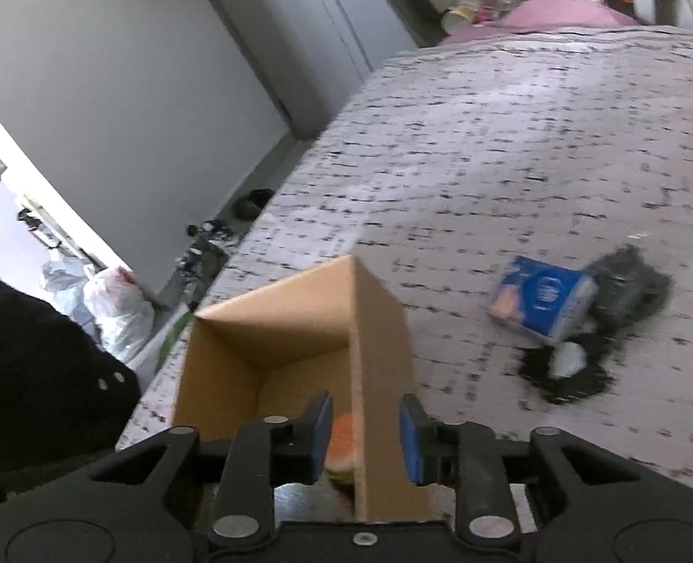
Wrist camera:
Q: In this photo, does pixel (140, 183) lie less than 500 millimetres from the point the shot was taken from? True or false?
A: false
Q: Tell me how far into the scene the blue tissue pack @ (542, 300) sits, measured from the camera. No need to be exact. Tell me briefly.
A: Around 264 millimetres.
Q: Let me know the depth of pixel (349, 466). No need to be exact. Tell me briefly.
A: Looks like 251 millimetres.
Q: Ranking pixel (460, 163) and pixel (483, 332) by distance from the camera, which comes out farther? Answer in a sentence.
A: Pixel (460, 163) is farther.
